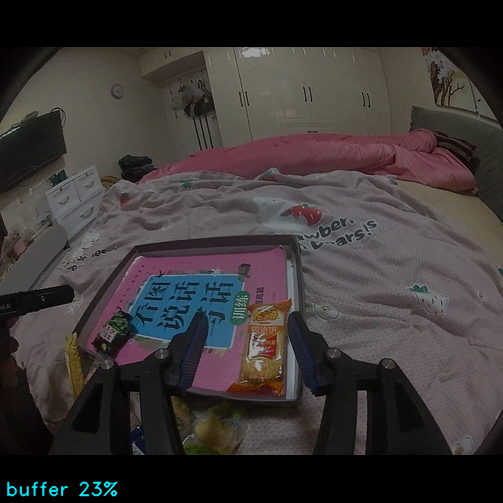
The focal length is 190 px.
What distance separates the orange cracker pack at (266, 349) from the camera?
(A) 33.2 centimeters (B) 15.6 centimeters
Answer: B
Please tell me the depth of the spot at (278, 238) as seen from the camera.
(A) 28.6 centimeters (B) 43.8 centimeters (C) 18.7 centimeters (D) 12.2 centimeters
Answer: A
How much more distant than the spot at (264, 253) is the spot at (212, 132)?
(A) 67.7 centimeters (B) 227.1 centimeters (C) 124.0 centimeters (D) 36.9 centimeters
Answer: B
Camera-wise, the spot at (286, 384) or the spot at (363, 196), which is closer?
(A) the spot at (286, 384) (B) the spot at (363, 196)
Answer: A
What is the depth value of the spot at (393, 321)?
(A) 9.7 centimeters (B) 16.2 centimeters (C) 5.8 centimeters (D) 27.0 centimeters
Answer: B
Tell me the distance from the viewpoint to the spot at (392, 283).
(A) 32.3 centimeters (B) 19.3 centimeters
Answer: B
